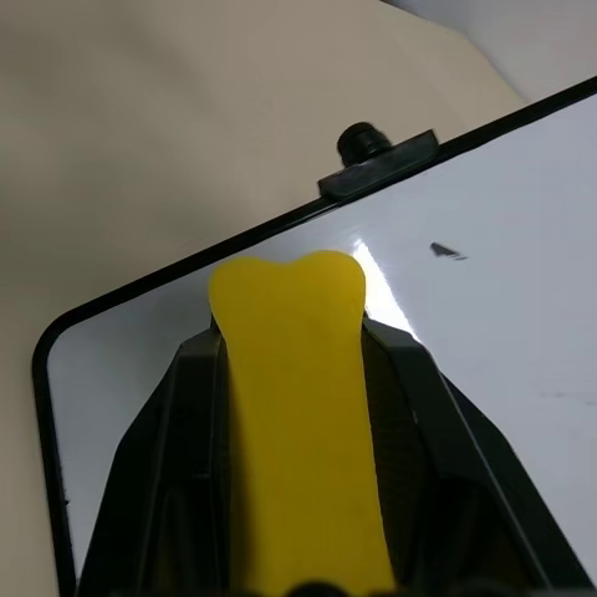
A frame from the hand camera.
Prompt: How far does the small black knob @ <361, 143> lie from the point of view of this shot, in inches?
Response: 5.2

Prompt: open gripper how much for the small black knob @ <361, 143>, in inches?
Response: 0.5

